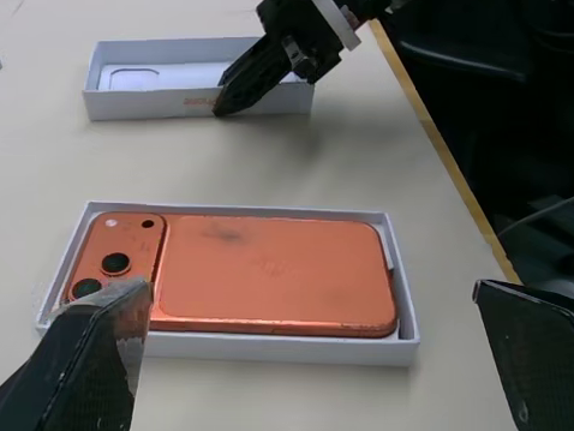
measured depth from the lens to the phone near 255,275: 24 cm.
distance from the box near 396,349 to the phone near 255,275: 8 cm.
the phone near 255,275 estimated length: 16 cm.
